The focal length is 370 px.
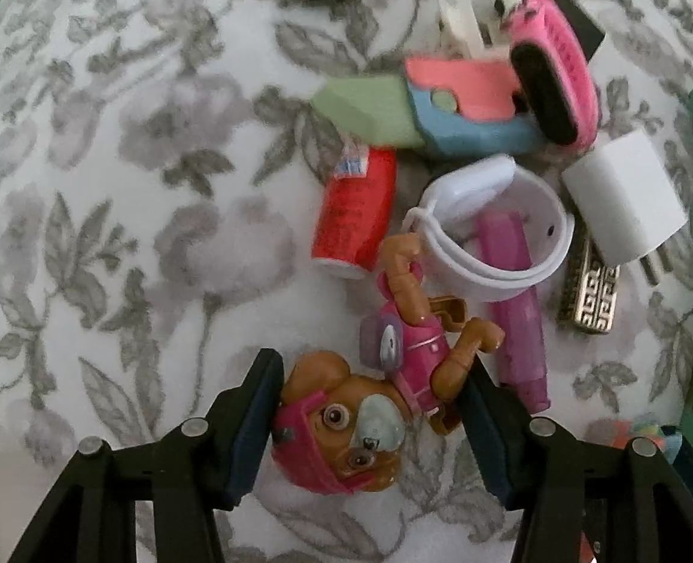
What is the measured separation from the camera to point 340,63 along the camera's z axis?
154 millimetres

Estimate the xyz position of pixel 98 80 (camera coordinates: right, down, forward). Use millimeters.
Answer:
(-158, -122, 166)

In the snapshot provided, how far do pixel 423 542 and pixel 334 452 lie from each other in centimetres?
8.0

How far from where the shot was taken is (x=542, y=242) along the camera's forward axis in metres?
0.12

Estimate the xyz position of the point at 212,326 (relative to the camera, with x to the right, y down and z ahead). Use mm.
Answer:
(-54, 19, 142)

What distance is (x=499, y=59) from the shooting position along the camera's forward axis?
12.6 centimetres

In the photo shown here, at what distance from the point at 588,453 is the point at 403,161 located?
0.12 metres

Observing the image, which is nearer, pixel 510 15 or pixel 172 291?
pixel 510 15

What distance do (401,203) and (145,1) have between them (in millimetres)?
235

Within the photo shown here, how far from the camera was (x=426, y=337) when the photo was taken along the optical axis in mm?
104

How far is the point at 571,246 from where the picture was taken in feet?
0.44

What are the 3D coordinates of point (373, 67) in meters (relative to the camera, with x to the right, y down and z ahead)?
(0.012, -0.100, 0.152)

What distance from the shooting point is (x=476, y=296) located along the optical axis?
119 millimetres

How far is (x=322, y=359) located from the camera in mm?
107

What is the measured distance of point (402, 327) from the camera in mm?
105

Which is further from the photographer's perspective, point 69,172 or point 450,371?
point 69,172

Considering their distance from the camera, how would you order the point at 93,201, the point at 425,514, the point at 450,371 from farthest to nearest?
the point at 93,201 > the point at 425,514 > the point at 450,371

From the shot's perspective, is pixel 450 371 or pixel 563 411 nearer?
pixel 450 371

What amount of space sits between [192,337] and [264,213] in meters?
0.06

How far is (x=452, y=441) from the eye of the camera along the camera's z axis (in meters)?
0.13

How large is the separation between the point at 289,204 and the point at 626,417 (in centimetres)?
18.0

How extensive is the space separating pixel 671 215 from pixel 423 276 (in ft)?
0.33

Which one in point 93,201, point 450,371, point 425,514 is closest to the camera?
point 450,371
